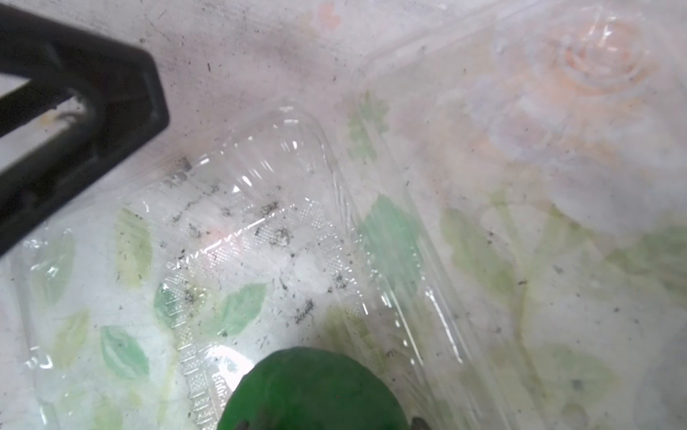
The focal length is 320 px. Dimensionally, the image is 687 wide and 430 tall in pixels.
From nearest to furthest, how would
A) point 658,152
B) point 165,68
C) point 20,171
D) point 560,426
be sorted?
1. point 20,171
2. point 560,426
3. point 658,152
4. point 165,68

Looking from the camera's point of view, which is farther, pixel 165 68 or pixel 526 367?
pixel 165 68

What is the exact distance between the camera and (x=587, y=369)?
5.24 inches

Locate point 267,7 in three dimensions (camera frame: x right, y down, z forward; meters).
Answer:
(-0.043, -0.108, 0.191)

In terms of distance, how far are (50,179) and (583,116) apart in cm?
19.5

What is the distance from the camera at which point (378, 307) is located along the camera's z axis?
14.7cm

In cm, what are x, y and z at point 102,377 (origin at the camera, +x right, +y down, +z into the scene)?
(-12.5, 7.8, 15.4)

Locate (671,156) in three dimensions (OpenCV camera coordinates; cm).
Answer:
(14.1, -2.3, 14.9)

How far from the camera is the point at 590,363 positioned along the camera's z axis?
133mm

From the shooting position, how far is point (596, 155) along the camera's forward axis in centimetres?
15.2

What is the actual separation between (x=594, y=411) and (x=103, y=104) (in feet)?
0.624

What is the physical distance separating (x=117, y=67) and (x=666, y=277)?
20.0cm

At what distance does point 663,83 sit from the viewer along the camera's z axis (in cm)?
15.6

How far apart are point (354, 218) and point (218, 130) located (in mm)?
88

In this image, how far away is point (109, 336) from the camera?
0.158 metres

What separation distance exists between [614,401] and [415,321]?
0.272ft

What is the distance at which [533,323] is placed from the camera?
0.456 ft

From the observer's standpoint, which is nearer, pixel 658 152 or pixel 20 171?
pixel 20 171

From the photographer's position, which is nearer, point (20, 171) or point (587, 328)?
point (20, 171)

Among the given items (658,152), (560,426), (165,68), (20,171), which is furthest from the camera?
(165,68)

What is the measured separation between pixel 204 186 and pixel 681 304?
22.1 centimetres

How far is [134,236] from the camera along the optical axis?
0.556 feet

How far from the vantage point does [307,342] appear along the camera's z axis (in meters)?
0.147
